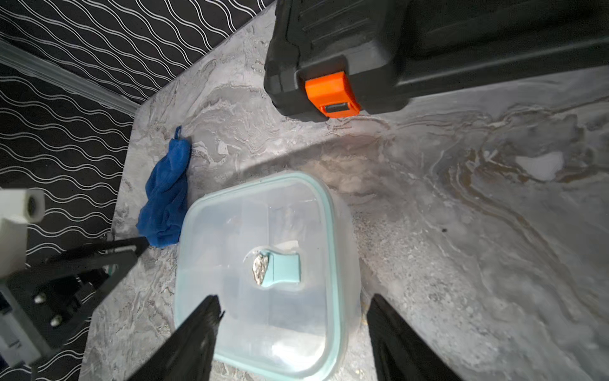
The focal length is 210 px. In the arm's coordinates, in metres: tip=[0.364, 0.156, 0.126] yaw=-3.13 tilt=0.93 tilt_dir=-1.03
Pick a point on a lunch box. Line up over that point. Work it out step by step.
Lunch box: at (264, 224)
Going straight down, the gripper lands at: (340, 296)
Offset right in the picture: about -0.069 m
Offset up in the picture: about 0.047 m
Picture right, in the arm's axes = (cos(yaw), sin(yaw)) = (cos(-3.13), sin(-3.13)) = (-1.000, -0.012)
Picture up, in the arm's axes = (-sin(yaw), cos(yaw)) = (0.012, -1.000)
Move = offset right * picture right + offset up * picture up = -0.069 * (-1.000, -0.012) + 0.047 * (0.012, -1.000) = (0.070, -0.046) m
New position = tip + move = (0.364, 0.156) + (0.070, -0.046) = (0.434, 0.110) m
Length of the move = sqrt(0.070^2 + (-0.046)^2) = 0.084 m
Lined up already (within 0.02 m)? 0.084 >= 0.02, so no
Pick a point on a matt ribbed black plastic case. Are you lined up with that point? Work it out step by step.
Matt ribbed black plastic case: at (428, 49)
Going straight down, the gripper lands at: (340, 296)
Offset right in the picture: about 0.071 m
Offset up in the picture: about 0.165 m
Picture right, in the arm's axes = (cos(yaw), sin(yaw)) = (cos(-3.13), sin(-3.13)) = (-1.000, -0.012)
Picture up, in the arm's axes = (-sin(yaw), cos(yaw)) = (0.012, -1.000)
Move = offset right * picture right + offset up * picture up = 0.071 * (-1.000, -0.012) + 0.165 * (0.012, -1.000) = (-0.069, -0.166) m
New position = tip + move = (0.364, 0.156) + (-0.069, -0.166) = (0.295, -0.010) m
Length of the move = sqrt((-0.069)^2 + (-0.166)^2) = 0.180 m
Lined up (within 0.02 m)? 0.180 >= 0.02, so no
